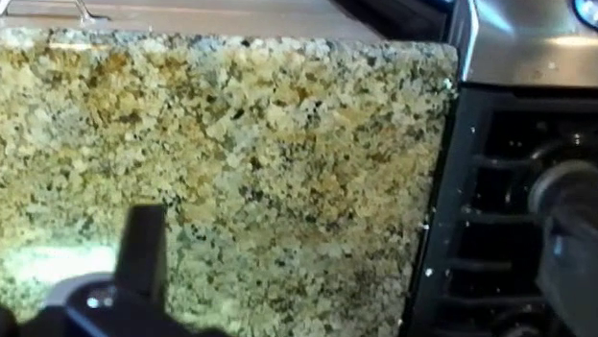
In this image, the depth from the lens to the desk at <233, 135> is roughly 0.670 meters.
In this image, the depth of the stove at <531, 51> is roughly 0.671 meters.
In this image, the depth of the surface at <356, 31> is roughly 0.727 meters.
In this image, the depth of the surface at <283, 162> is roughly 0.695 meters.
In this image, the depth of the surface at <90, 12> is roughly 0.678 meters.
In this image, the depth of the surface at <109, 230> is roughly 0.691 meters.
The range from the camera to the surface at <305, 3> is 0.877 meters.
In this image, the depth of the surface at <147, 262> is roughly 0.129 meters.
